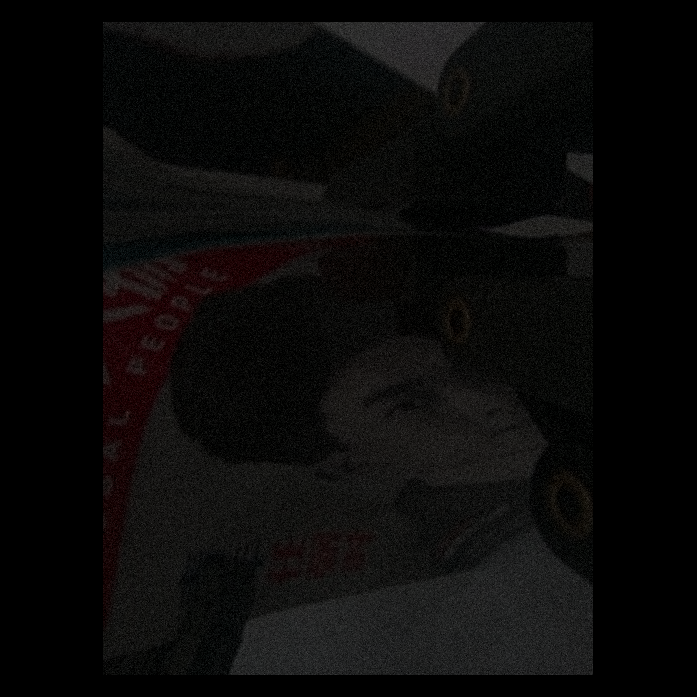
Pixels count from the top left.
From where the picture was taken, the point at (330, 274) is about 11.6cm away.
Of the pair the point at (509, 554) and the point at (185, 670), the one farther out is the point at (509, 554).
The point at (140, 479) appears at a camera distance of 15.8cm.
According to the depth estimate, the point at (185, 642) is 18.2cm from the camera.
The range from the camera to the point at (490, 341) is 6.6cm.
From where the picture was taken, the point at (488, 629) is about 32.4cm away.
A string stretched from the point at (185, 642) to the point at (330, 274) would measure 13.3cm.
